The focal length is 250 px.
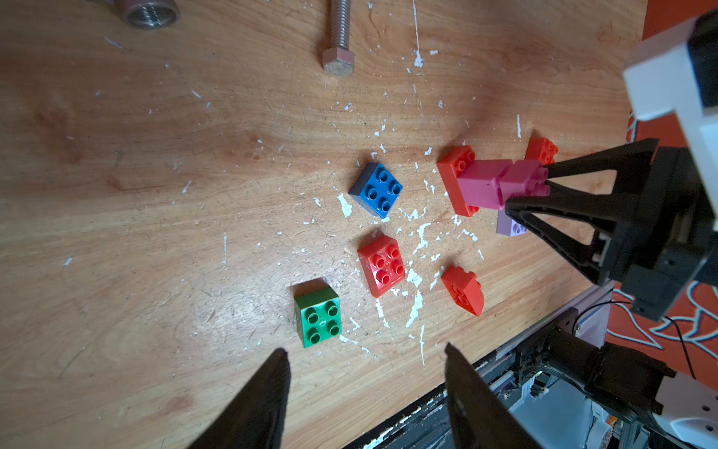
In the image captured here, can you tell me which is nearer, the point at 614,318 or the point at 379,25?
the point at 379,25

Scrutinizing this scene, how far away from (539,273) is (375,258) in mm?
338

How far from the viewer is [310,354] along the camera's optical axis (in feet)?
0.71

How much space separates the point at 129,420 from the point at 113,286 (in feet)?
0.28

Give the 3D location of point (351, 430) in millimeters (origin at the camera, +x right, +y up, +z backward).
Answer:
(-11, -201, -254)

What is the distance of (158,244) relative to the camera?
0.502 ft

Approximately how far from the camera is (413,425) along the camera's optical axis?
30.5 cm

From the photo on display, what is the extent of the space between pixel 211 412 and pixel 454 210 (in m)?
0.27

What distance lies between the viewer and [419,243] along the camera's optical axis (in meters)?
0.26

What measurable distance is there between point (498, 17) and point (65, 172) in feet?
1.24

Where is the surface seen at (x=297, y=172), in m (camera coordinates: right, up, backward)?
(-0.049, 0.032, -0.188)

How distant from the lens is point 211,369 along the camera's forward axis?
17.9 centimetres

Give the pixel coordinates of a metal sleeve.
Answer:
[147,11]

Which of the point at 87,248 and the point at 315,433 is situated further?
the point at 315,433

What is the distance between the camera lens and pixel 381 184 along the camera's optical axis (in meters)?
0.20

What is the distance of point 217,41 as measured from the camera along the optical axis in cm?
15.2

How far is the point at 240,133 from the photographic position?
0.543ft

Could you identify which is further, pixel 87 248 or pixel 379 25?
pixel 379 25
